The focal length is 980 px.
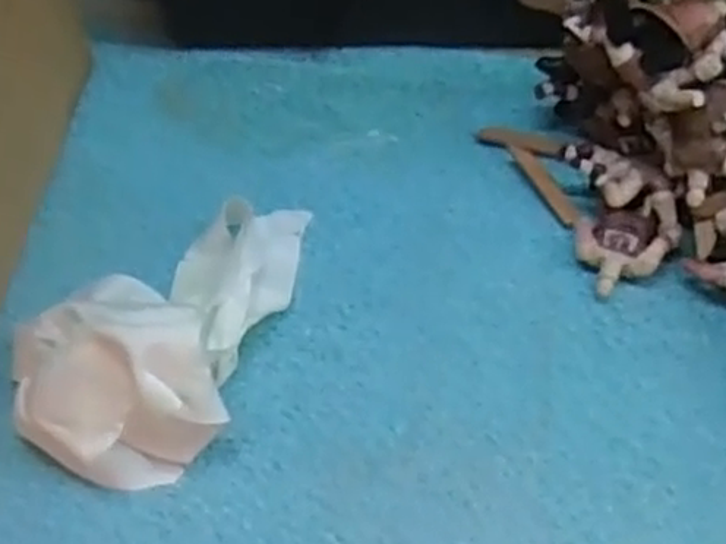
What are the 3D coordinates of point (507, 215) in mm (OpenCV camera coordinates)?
(61, -24, 420)

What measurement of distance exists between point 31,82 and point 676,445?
28.8cm

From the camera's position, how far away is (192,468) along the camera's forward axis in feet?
1.15

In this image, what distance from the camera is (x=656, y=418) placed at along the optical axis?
368mm

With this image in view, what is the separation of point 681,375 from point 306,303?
0.15 m

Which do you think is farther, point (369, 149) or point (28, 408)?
point (369, 149)

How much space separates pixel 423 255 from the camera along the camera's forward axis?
0.41 metres

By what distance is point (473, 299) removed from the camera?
397 millimetres

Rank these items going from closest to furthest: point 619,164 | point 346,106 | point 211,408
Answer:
point 211,408 → point 619,164 → point 346,106

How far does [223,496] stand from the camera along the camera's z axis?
345 millimetres

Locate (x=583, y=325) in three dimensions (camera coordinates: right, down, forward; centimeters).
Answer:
(8.7, 2.1, 39.2)

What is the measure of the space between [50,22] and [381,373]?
0.20 metres

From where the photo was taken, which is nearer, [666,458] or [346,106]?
[666,458]

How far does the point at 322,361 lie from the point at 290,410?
0.02m

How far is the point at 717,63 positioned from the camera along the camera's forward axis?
0.37m

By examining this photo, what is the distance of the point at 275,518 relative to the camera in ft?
1.12

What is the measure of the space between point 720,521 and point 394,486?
0.372 ft

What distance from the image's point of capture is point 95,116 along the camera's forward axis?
455mm

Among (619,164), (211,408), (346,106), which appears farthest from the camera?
(346,106)

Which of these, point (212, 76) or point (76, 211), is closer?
point (76, 211)

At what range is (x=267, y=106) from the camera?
1.513 ft

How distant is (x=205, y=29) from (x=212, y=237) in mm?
130

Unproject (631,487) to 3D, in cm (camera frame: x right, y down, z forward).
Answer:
(9.5, 7.6, 35.1)
